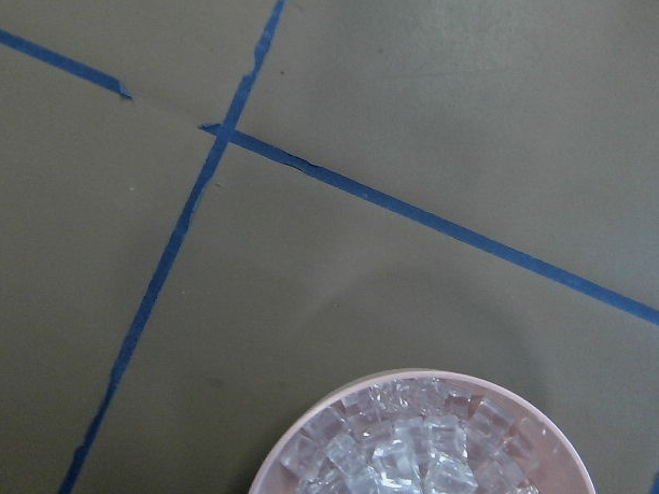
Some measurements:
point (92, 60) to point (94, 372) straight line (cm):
23.2
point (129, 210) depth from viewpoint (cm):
37.0
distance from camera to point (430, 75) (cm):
37.1
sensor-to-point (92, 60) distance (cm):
36.9
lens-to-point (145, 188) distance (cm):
37.0
